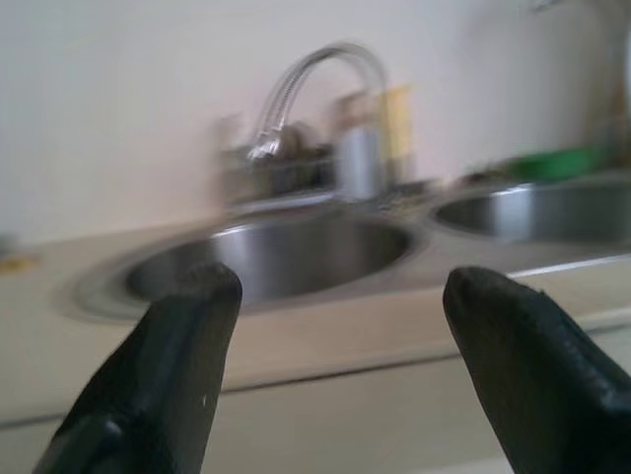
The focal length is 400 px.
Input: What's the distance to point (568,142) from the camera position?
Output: 82.8 cm
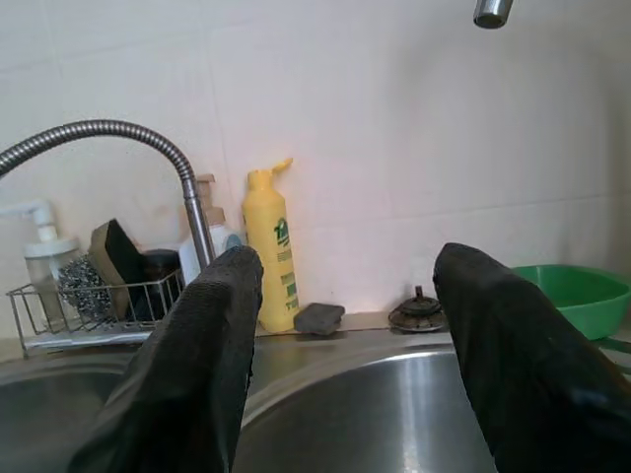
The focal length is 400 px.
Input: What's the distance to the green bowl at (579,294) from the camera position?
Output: 42.0 cm
